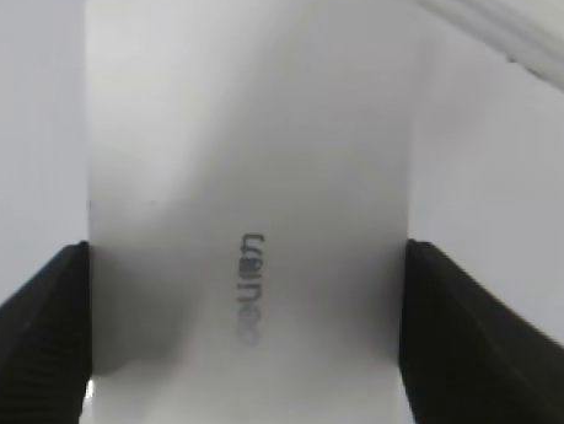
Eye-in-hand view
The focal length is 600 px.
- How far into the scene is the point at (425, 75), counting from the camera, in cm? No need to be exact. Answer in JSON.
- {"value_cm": 28}
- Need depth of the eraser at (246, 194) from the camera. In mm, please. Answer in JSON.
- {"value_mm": 110}
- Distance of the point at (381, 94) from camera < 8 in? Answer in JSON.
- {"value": true}
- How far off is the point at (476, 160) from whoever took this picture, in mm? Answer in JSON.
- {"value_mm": 288}
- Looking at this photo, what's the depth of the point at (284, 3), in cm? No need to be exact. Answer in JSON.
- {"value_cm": 10}
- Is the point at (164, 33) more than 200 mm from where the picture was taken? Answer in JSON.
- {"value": false}
